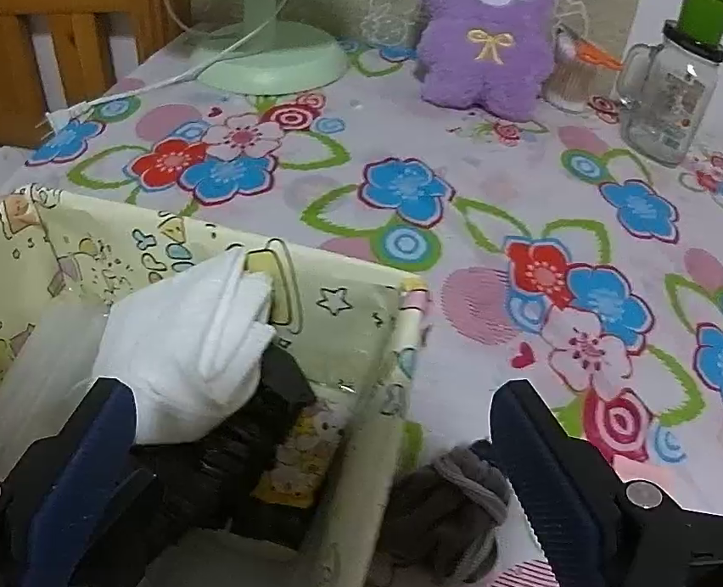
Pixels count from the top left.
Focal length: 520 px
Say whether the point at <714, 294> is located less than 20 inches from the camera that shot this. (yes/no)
Yes.
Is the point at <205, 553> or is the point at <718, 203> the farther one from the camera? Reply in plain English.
The point at <718, 203>, by depth.
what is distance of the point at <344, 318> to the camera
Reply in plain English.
8.4 inches.
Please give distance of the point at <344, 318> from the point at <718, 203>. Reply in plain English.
Around 18.0 inches.
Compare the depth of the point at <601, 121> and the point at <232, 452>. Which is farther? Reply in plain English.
the point at <601, 121>
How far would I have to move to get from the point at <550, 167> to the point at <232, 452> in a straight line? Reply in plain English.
~15.0 inches
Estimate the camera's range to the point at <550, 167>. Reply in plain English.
17.4 inches, roughly.
